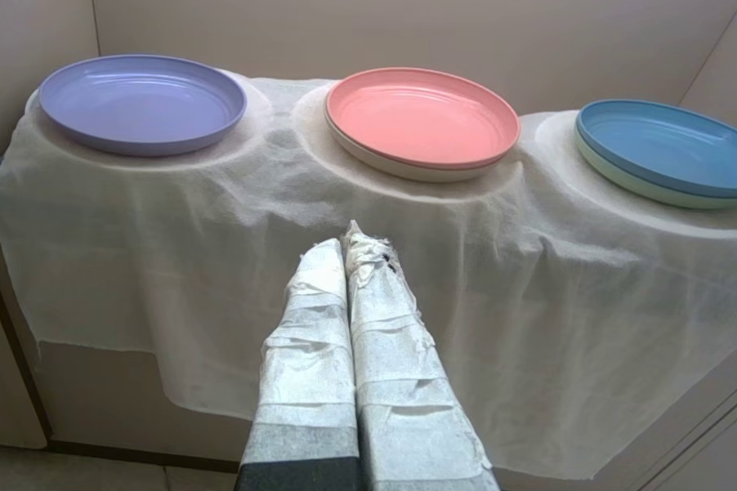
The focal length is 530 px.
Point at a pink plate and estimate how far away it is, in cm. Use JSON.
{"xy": [422, 116], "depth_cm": 56.7}
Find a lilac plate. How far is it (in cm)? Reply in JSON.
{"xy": [143, 104], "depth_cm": 54.5}
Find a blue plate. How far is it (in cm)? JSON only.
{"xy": [679, 146], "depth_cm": 58.4}
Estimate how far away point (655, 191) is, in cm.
51.7
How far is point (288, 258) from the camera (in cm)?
48.7
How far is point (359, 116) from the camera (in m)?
0.555
